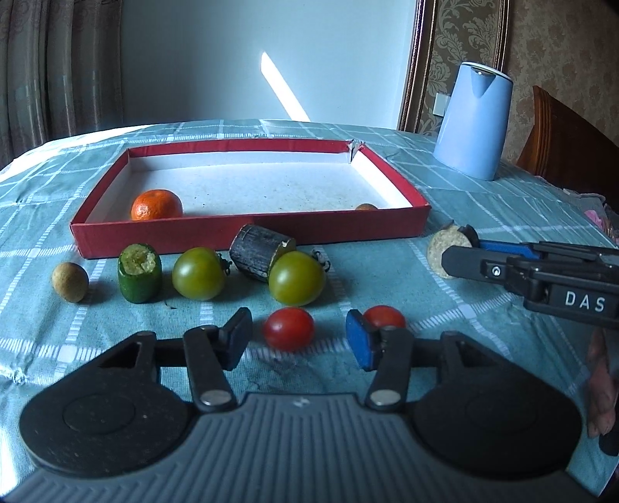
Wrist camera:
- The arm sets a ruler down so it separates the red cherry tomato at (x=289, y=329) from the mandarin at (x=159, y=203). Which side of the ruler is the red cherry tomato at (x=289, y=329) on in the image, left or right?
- right
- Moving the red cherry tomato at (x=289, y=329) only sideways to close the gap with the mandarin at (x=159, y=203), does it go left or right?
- left
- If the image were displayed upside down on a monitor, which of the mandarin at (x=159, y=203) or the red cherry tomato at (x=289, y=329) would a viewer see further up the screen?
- the red cherry tomato
